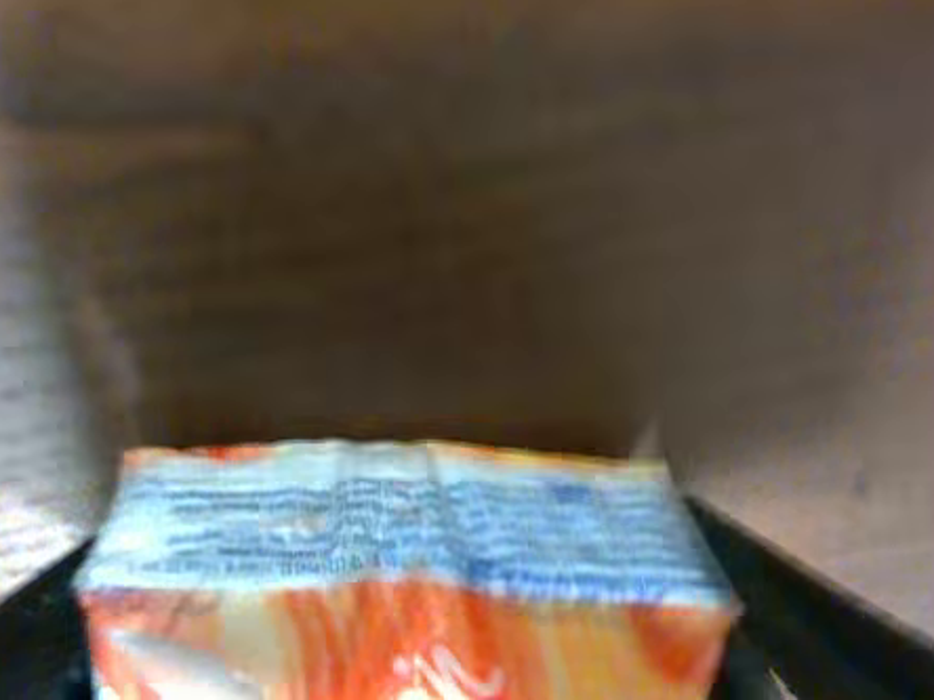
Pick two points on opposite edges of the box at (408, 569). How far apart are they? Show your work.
Real span ≈ 6.8 cm
Endpoints: (80, 569), (722, 569)
Apparent span = 722 - 80 = 642 px
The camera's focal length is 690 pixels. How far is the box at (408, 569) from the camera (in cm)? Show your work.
Depth = focal length · real span / apparent span = 690 · 6.8 / 642 = 7.3 cm
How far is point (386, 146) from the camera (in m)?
0.08
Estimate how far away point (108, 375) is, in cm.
8.9
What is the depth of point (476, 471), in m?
0.09
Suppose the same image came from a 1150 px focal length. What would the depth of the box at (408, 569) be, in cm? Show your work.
Depth = focal length · real span / apparent span = 1150 · 6.8 / 642 = 12.2 cm
